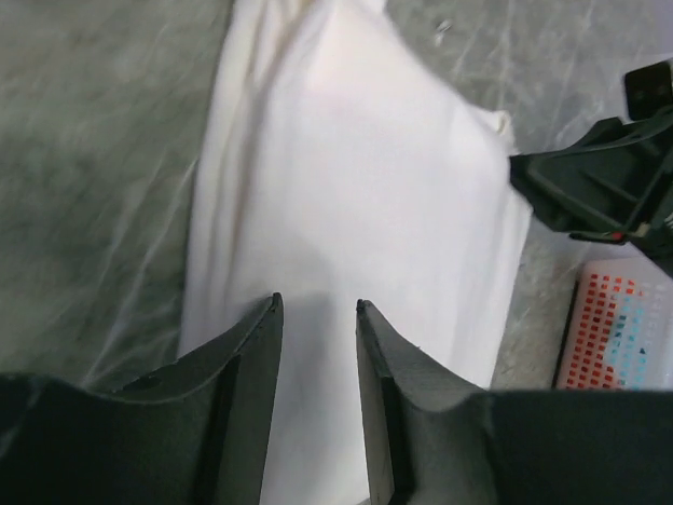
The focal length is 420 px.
The flat white cloth @ (x=347, y=179) sits 18 centimetres from the camera.
By my estimate, pixel (x=431, y=257) is 23 centimetres from the camera.
Of pixel (x=112, y=176) and the basket @ (x=628, y=330), the one sitting further away is the basket @ (x=628, y=330).
